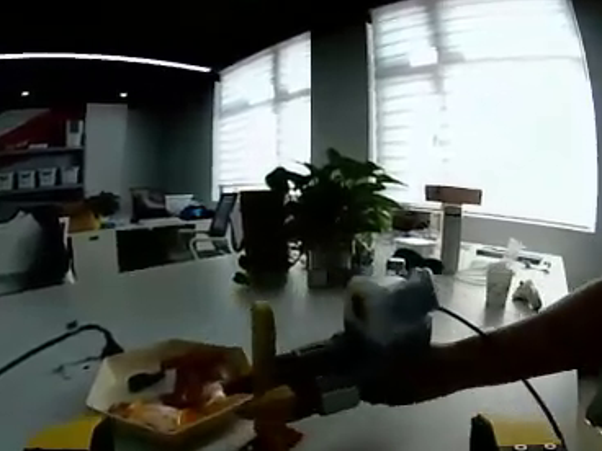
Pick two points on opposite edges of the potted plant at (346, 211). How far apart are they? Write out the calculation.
Physical size ≈ 29.1 cm
Edges: (288, 234), (386, 197)
Size in pixels = √((386 - 288)² + (234 - 197)²) = 105 px
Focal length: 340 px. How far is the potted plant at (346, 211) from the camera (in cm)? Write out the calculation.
Depth = focal length × physical size / size in pixels = 340 × 29.1 / 105 = 94.2 cm
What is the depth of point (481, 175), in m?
2.000
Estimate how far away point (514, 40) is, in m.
1.556
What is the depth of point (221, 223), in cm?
256.6
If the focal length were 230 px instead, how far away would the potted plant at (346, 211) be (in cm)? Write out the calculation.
Depth = focal length × physical size / size in pixels = 230 × 29.1 / 105 = 63.7 cm
